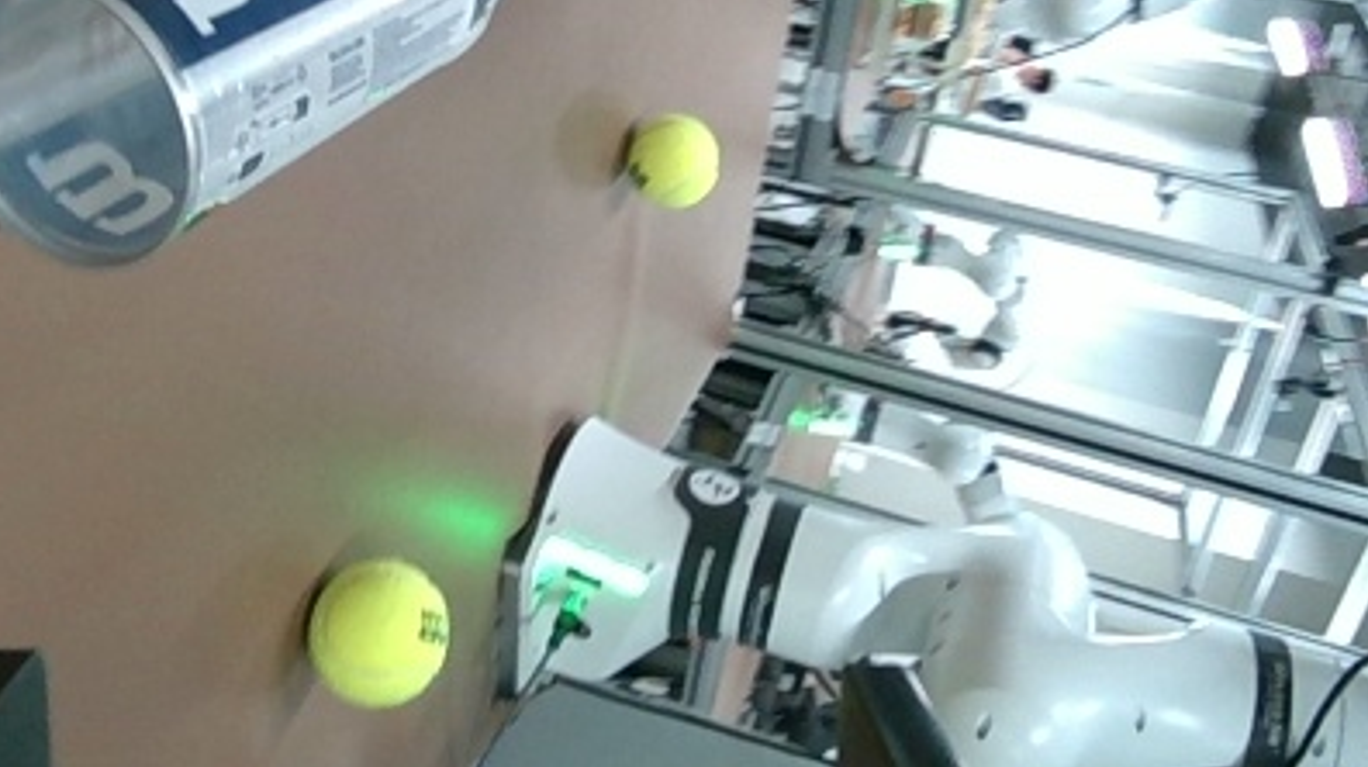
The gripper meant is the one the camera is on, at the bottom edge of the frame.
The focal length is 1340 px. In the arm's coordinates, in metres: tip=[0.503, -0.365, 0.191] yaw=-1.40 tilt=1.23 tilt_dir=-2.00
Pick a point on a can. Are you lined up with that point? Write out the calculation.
Can: at (226, 46)
Going straight down, the gripper lands: left of the image
Offset right in the image: about 0.162 m
Offset up in the image: about -0.016 m
Image right, in the arm's axes = (cos(yaw), sin(yaw)) = (cos(-1.40), sin(-1.40)) = (0.170, -0.985)
Image up, in the arm's axes = (-sin(yaw), cos(yaw)) = (0.985, 0.170)
Move = offset right * image right + offset up * image up = 0.162 * (0.170, -0.985) + (-0.016) * (0.985, 0.170) = (0.012, -0.162) m
Target = tip + move = (0.503, -0.365) + (0.012, -0.162) = (0.515, -0.527) m
Length of the move = sqrt(0.012^2 + (-0.162)^2) = 0.162 m
Lined up (within 0.02 m)? 0.162 >= 0.02, so no
